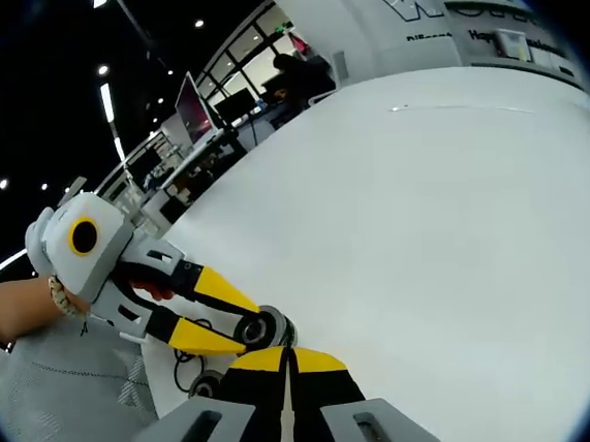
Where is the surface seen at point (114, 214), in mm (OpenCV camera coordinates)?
(-135, -8, 122)

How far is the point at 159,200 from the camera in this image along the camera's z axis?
288.9 cm

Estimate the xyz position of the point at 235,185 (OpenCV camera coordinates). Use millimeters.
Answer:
(-132, -80, 466)

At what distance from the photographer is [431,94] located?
1.136 feet

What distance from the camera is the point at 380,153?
0.833ft

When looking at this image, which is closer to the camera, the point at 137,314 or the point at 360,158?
the point at 137,314

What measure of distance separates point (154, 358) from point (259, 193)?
0.284 meters

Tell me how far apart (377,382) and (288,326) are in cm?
6.3

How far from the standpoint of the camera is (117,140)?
2875mm

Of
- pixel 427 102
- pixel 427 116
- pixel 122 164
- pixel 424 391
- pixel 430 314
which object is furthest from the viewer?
pixel 122 164

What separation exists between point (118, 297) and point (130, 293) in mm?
13

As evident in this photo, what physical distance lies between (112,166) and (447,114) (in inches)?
204.28

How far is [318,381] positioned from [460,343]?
0.078 meters

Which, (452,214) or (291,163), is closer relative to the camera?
(452,214)

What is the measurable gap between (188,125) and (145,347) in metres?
0.805

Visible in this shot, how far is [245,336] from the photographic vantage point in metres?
0.124

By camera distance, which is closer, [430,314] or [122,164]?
[430,314]

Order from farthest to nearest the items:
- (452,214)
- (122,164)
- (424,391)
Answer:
(122,164)
(452,214)
(424,391)

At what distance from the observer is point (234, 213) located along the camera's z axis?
344 mm

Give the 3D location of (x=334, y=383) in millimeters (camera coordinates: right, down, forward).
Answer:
(15, 59, 63)

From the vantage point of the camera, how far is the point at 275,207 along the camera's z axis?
283 millimetres

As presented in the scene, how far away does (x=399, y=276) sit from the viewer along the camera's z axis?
0.127 meters

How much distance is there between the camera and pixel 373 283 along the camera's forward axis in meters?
0.134
